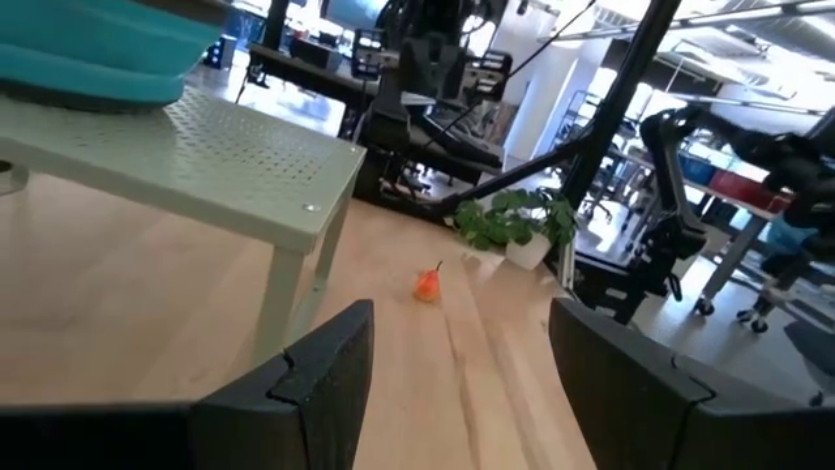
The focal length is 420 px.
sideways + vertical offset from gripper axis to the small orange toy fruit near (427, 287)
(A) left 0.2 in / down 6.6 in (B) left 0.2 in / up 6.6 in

(A)

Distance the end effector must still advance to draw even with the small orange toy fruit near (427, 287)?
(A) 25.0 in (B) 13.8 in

(B)

